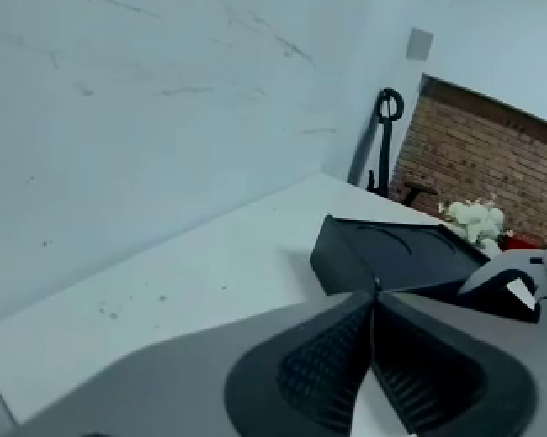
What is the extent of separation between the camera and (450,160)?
5.142 feet

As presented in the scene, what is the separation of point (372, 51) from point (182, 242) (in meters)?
0.864

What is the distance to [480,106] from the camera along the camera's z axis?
130.7 centimetres

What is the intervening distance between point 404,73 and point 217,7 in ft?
5.497

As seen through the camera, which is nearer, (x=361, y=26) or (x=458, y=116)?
(x=361, y=26)

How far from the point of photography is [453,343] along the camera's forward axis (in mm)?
55

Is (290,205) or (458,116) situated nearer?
(290,205)

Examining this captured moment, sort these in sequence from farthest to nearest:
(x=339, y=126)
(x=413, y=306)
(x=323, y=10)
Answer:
1. (x=339, y=126)
2. (x=323, y=10)
3. (x=413, y=306)

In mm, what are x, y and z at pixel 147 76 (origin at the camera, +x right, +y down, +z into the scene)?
(-130, -127, 230)

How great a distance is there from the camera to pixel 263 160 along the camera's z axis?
48.7cm

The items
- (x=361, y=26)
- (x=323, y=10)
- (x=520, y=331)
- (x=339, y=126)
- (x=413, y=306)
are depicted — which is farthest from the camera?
(x=339, y=126)

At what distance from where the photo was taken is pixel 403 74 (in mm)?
1404

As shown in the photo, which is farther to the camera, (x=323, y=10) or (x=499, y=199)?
(x=499, y=199)

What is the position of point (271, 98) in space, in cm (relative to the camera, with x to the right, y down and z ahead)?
(-1.2, -20.2, 41.4)

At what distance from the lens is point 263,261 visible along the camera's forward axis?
1.206 feet

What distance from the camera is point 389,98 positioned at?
114.1 cm

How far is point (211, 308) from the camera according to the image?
280 millimetres

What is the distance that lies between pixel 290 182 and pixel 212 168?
293 mm

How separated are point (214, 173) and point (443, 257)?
0.359 meters

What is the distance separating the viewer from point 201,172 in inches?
14.29

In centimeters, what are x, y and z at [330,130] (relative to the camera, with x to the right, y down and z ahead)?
(16.5, -27.0, 73.9)

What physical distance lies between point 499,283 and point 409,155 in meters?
1.802

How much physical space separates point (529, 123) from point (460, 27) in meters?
0.921
